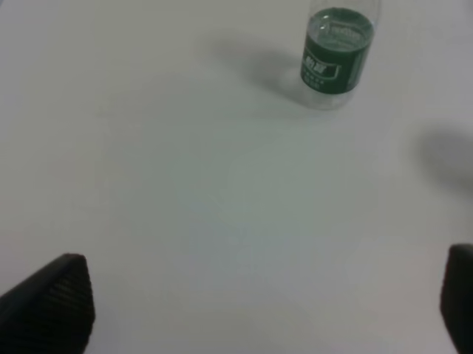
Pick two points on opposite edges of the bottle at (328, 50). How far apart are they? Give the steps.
Actual span ≈ 5.3 cm
Opposite edges: (304, 47), (366, 57)
Span in the image = sqrt((366 - 304)^2 + (57 - 47)^2) = 63 px
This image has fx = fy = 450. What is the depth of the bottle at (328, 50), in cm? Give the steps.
Depth = focal length * actual span / span in the image = 450 * 5.3 / 63 = 37.9 cm
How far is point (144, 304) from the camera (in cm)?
31.3
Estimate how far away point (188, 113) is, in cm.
43.0
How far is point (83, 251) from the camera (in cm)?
33.7
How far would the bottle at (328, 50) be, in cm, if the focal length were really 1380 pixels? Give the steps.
Depth = focal length * actual span / span in the image = 1380 * 5.3 / 63 = 116.1 cm
